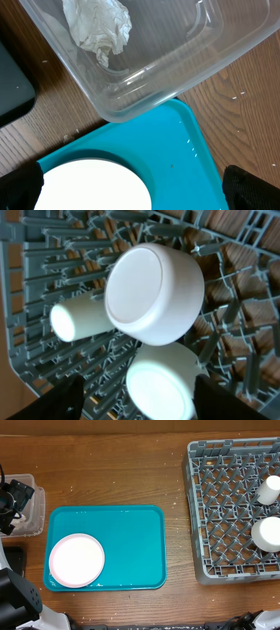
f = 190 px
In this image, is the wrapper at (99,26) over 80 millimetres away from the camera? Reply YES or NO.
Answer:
YES
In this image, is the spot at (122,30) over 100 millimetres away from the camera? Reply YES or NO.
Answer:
YES
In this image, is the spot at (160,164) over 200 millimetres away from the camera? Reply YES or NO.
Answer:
YES
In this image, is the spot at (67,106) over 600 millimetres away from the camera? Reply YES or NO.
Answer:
NO
